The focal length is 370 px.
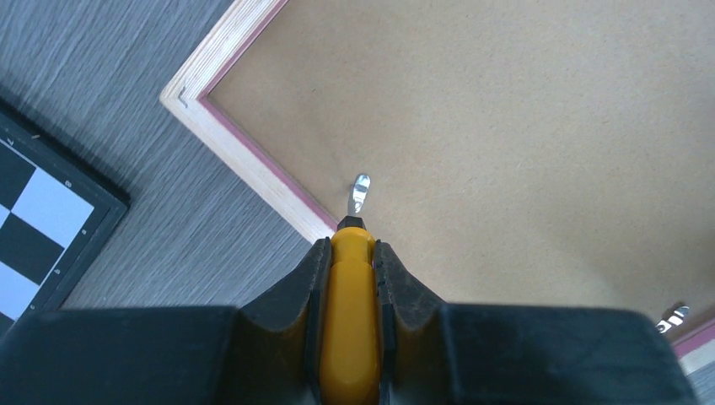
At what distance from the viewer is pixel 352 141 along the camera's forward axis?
0.660 ft

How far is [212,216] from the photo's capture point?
8.95 inches

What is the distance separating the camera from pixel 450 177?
8.06 inches

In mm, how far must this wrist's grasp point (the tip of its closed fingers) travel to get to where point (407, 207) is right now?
72

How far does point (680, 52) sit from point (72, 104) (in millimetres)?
325

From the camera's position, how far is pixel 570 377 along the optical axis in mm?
30

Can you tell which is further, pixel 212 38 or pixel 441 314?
pixel 212 38

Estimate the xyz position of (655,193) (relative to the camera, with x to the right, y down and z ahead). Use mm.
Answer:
(166, -6, 201)

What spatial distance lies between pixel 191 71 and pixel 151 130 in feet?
0.175

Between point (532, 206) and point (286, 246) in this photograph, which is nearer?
point (532, 206)

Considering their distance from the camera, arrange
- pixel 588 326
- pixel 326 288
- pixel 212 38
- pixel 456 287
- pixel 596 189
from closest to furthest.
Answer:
pixel 588 326
pixel 326 288
pixel 212 38
pixel 596 189
pixel 456 287

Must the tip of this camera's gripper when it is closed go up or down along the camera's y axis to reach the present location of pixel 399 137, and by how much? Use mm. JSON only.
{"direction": "up", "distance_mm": 54}

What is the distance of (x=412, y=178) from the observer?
0.677 feet

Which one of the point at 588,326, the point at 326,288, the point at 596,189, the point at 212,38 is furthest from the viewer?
the point at 596,189

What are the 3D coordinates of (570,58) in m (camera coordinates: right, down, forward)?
(0.107, -0.073, 0.181)

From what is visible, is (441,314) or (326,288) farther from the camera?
(326,288)

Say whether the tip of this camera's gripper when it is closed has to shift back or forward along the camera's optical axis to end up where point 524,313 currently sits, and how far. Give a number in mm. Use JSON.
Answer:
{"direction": "back", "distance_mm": 115}

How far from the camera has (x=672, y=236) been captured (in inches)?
8.21

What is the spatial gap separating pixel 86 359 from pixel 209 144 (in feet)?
0.580

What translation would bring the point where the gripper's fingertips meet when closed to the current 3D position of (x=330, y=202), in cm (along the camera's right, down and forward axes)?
(-1.3, -1.9, 6.5)

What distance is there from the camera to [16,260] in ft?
0.721

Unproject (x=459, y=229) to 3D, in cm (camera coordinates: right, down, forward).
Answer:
(6.1, 1.5, 21.5)

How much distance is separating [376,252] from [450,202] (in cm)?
9.9

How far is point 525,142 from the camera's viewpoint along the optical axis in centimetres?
19.6

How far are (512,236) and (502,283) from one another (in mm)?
32

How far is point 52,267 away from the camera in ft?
0.723

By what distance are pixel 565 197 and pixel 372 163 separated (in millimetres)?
111
